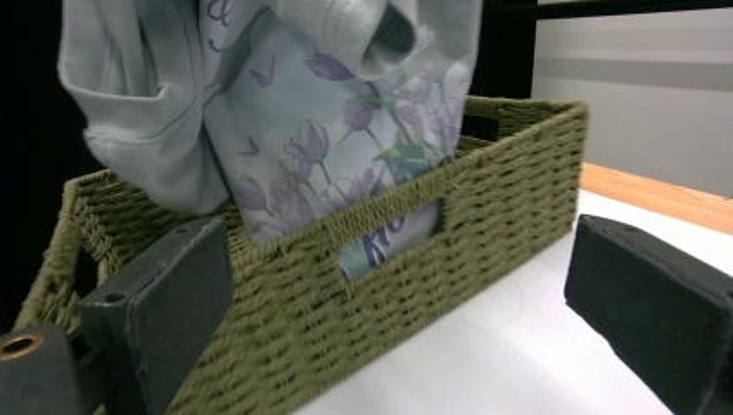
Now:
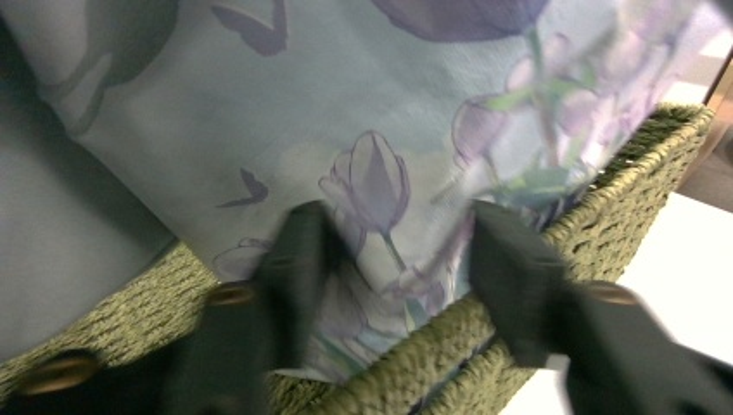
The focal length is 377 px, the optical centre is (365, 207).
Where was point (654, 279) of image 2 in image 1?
hidden
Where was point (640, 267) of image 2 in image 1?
hidden
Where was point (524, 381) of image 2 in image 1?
[475, 285]
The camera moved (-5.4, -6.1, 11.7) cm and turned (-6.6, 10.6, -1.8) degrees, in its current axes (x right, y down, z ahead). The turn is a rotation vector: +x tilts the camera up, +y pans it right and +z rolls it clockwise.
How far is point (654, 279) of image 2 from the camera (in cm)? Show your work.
Match in image 1: hidden, so can't triangulate
Depth by eye ≈ 25.0 cm
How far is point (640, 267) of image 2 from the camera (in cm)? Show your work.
Match in image 1: hidden, so can't triangulate
Depth by eye ≈ 25.9 cm
